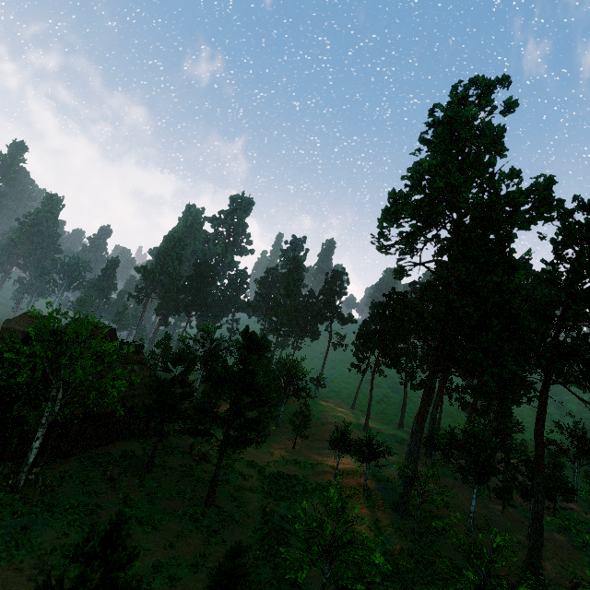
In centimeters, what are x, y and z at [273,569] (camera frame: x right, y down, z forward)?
(-109, 1379, 1484)

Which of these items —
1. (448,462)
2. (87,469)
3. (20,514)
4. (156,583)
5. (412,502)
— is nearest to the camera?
(156,583)

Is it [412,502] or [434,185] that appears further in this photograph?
[434,185]

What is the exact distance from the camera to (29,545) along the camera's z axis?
518 inches

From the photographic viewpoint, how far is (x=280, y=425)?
161ft

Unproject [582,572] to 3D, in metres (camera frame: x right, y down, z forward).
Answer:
(23.59, 22.76, 24.23)

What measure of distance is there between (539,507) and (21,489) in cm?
3237

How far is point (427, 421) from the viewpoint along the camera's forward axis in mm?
65562

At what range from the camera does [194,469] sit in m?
24.9

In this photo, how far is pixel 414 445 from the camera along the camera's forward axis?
26328 millimetres

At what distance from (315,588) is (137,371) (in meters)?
23.0

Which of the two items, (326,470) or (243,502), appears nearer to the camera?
(243,502)

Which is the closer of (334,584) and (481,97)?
(334,584)

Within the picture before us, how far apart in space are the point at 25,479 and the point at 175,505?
8433 millimetres

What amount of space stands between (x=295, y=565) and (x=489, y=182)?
37623 mm

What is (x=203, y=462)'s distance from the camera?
27031 mm

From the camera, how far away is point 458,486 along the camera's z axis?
35.2m

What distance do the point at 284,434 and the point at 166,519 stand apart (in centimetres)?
3038

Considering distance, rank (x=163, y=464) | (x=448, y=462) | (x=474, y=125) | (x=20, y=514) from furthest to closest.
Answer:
(x=474, y=125) → (x=448, y=462) → (x=163, y=464) → (x=20, y=514)

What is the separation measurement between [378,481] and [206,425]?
2193cm

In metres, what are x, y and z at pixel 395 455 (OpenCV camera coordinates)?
(13.85, 22.27, 40.84)

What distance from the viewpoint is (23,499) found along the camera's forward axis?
15.7m

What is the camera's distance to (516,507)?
3344cm
